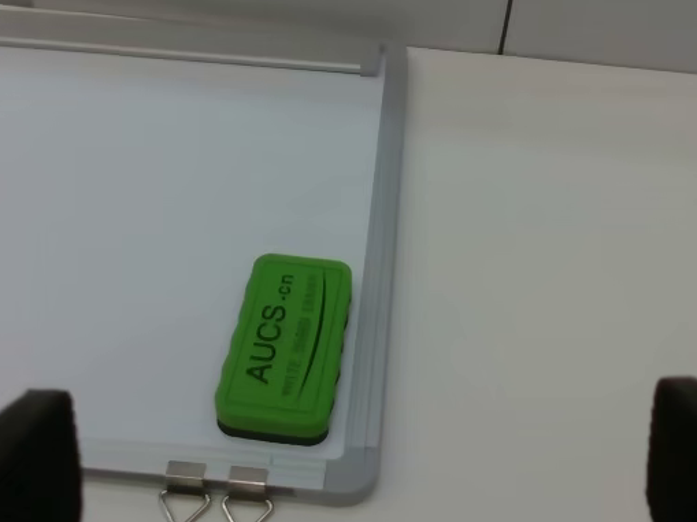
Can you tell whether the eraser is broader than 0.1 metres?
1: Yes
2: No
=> 2
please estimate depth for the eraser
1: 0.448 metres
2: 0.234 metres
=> 1
